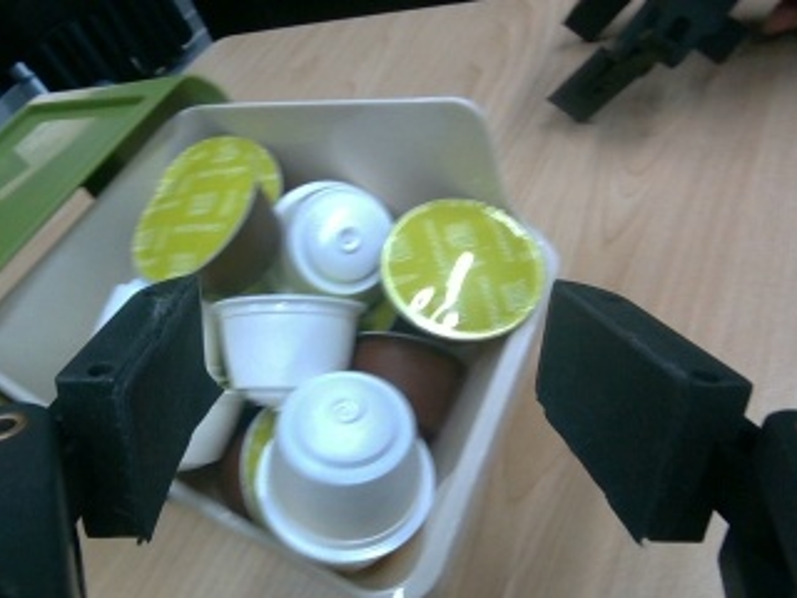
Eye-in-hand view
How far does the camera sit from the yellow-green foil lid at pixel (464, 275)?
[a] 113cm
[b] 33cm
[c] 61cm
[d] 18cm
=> d
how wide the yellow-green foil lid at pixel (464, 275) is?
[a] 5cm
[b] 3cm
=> a
